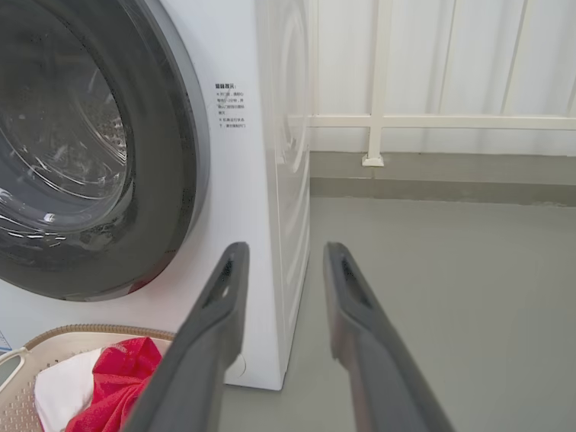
which nearer point column 487, row 19 vs point column 480, row 158	Point column 487, row 19
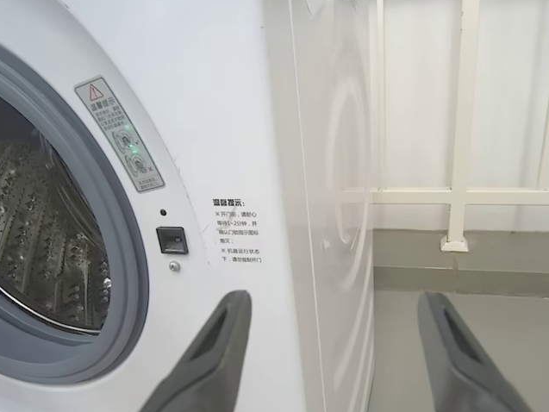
which nearer point column 352, row 71 vs point column 480, row 87	Point column 352, row 71
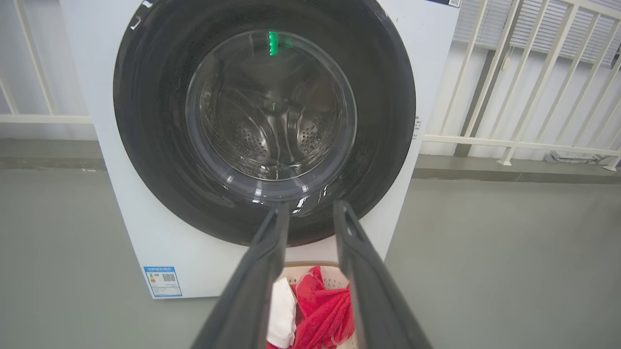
which nearer point column 514, row 34 vs point column 327, row 308	Point column 327, row 308
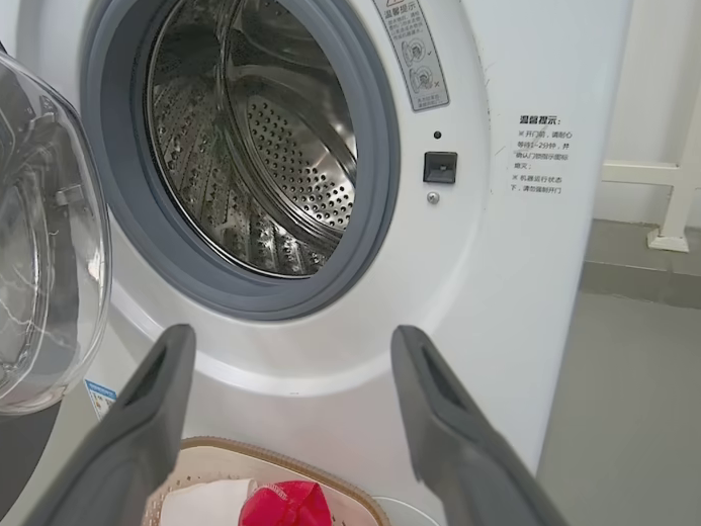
which nearer point column 639, row 503 vs point column 213, row 274	Point column 213, row 274
